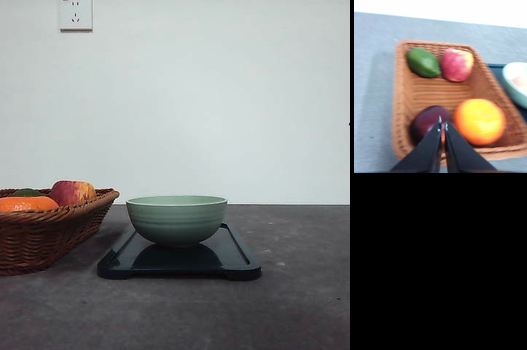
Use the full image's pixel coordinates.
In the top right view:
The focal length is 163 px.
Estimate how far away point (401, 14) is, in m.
0.659
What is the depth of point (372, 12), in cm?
63.5
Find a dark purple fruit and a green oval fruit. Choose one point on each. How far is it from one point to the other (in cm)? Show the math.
Dark purple fruit: pixel (427, 120), depth ≈ 22.4 cm
Green oval fruit: pixel (424, 63), depth ≈ 35.0 cm
Difference across the image ≈ 9.9 cm
Depth difference = 35.0 − 22.4 = 12.6 cm
Total distance = √(difference across the image² + depth difference²) = √(9.9² + 12.6²) = 16.0 cm
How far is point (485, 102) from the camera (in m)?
0.270
